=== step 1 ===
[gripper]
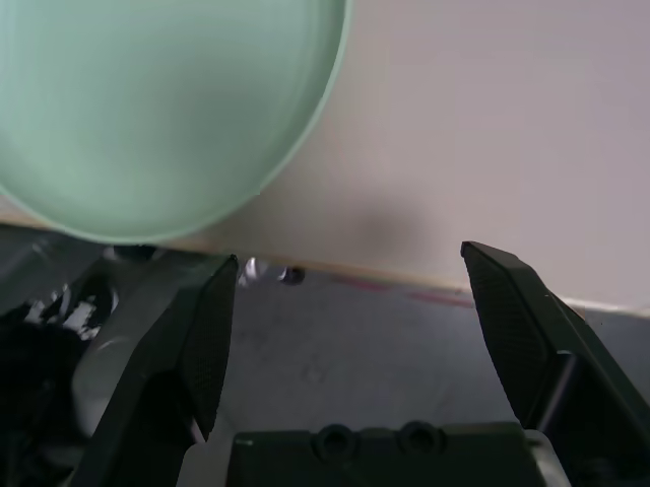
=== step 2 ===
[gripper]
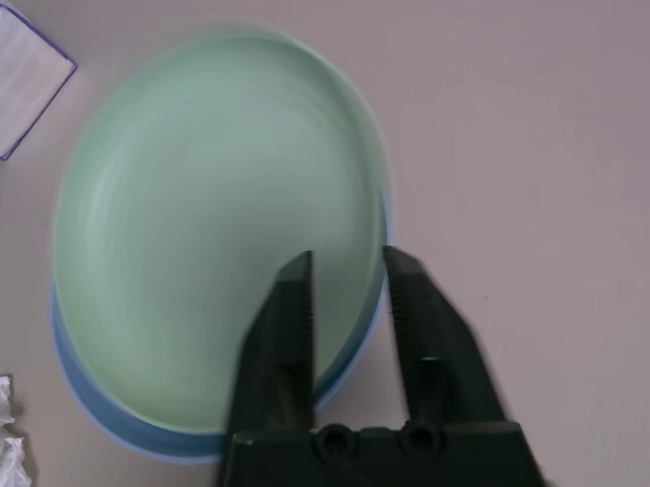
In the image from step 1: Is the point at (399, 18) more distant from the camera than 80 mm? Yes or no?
yes
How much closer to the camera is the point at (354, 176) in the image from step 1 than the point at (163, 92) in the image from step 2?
43 mm
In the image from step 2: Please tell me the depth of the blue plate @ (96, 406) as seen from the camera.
roughly 194 mm
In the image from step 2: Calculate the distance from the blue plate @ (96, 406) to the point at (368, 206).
roughly 166 mm
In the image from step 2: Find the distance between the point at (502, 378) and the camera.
roughly 172 mm
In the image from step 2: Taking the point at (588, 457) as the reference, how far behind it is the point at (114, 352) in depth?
roughly 51 mm
